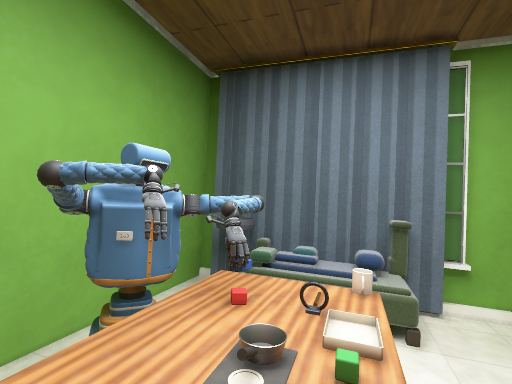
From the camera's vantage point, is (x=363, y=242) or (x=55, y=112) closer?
(x=55, y=112)

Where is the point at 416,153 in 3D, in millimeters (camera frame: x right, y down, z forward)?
(1679, -403, 2901)

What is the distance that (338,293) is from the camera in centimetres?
120.3

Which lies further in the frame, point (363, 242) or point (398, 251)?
point (363, 242)

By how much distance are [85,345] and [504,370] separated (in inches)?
103.81

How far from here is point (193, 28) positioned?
2.96m

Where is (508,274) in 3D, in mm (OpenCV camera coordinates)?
(2547, 832, 2798)

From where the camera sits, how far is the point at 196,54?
3.50m

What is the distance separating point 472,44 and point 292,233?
2.79 metres

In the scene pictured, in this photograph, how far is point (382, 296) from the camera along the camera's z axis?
2.29 meters

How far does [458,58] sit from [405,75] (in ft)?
2.12

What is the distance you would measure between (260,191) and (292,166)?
0.50 m

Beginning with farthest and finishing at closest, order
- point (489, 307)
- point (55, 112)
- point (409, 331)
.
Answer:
point (489, 307) → point (409, 331) → point (55, 112)

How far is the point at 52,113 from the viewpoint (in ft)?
6.41

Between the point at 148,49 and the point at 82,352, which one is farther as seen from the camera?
the point at 148,49

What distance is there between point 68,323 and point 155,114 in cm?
204.3

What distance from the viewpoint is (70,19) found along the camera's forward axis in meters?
2.05

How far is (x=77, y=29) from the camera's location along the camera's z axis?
2104mm

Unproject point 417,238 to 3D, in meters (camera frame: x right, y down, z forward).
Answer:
(1.669, 0.481, 2.867)

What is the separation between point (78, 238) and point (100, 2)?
1929 mm

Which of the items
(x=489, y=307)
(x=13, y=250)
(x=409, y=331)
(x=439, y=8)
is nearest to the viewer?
(x=13, y=250)

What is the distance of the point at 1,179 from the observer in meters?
1.69

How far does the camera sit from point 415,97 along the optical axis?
292.6cm
